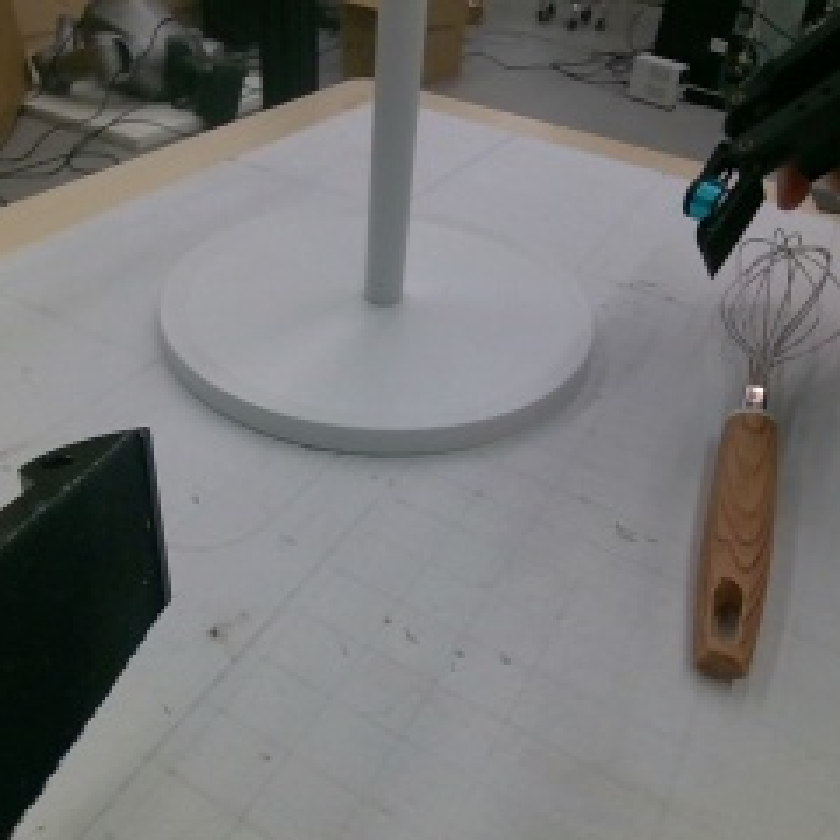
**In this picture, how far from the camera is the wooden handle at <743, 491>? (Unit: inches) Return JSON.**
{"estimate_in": 10.9}

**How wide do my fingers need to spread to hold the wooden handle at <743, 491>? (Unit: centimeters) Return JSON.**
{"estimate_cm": 2.3}

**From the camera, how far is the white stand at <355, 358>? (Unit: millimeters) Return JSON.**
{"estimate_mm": 334}

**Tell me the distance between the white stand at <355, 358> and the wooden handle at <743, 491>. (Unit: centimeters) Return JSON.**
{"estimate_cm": 16.8}

